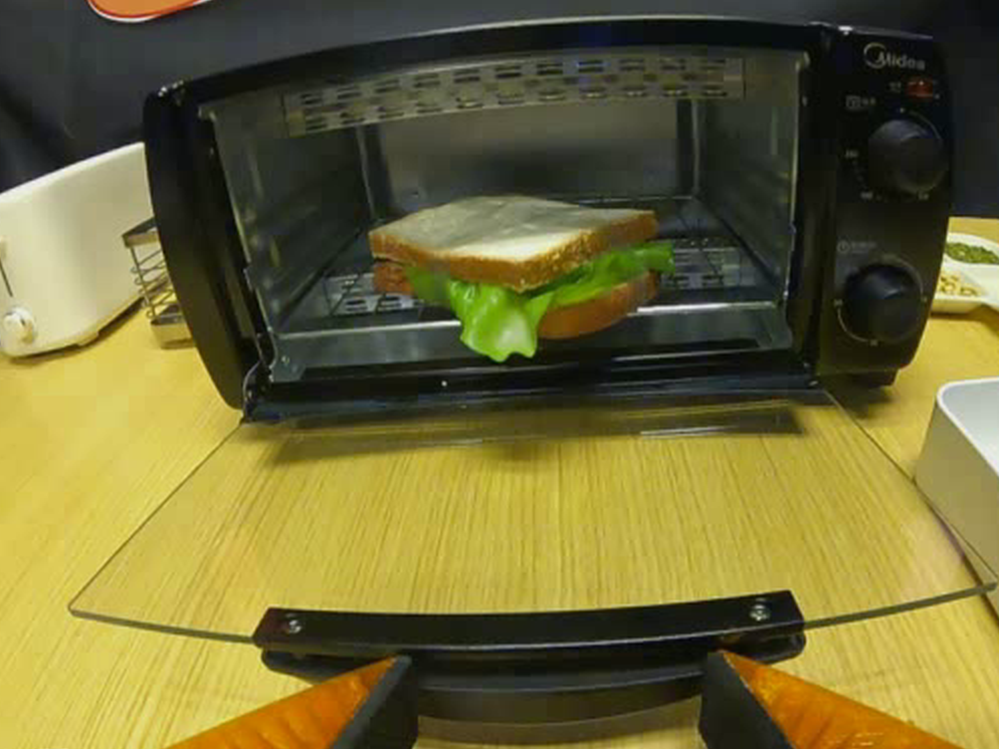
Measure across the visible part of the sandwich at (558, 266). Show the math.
Physical size ≈ 12.8 cm
Opposite edges: (404, 293), (670, 248)
Size in pixels = sqrt((670 - 404)^2 + (293 - 248)^2) = 270 px
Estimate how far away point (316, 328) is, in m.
0.309
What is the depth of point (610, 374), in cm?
30.2
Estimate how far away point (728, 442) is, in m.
0.293
